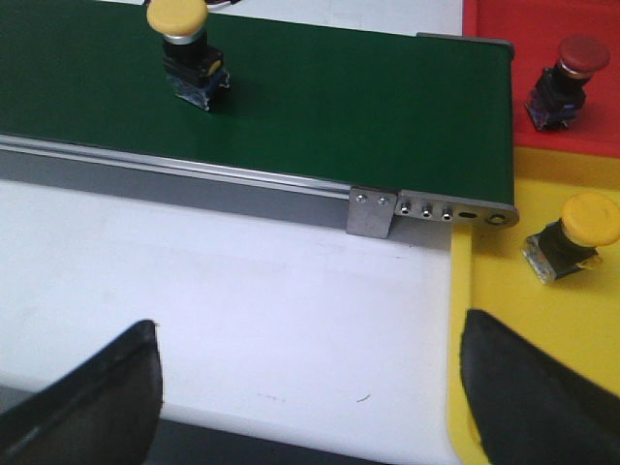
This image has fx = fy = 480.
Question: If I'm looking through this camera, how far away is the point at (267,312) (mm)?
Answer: 361mm

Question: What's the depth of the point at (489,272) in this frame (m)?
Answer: 0.370m

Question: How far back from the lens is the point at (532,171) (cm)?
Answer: 40.3cm

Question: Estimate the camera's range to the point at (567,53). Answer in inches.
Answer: 14.6in

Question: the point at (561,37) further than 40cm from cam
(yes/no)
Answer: Yes

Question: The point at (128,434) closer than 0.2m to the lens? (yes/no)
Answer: Yes

